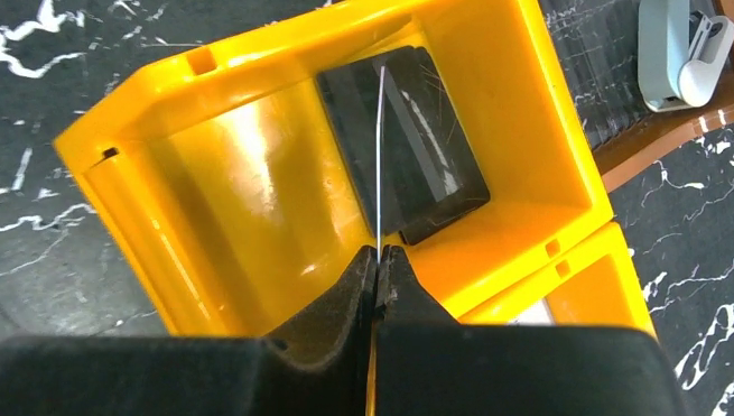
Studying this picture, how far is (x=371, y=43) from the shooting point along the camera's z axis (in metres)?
0.202

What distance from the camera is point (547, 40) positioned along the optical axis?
18.1 cm

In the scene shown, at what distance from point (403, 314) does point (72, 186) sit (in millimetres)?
178

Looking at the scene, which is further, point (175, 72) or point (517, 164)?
point (517, 164)

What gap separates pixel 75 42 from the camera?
0.206 m

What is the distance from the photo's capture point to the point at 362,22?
0.524ft

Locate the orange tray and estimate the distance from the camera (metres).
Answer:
[210, 182], 0.223 metres

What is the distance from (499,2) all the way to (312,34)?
0.078 meters

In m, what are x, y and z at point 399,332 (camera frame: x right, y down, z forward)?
(0.002, 0.009, 0.034)

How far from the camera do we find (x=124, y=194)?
0.577 feet

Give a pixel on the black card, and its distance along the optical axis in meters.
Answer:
[433,166], 0.248 meters

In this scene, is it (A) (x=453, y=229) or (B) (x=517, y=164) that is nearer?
(B) (x=517, y=164)

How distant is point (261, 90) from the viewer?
214 millimetres

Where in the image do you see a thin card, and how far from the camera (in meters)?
(379, 148), 0.238 meters

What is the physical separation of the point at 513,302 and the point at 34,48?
0.704 feet

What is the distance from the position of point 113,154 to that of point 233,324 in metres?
0.077

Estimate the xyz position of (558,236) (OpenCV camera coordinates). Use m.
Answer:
(0.076, 0.011, 0.187)

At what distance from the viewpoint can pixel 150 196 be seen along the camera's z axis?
0.583ft

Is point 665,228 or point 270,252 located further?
point 665,228

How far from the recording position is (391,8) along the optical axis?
0.532 ft
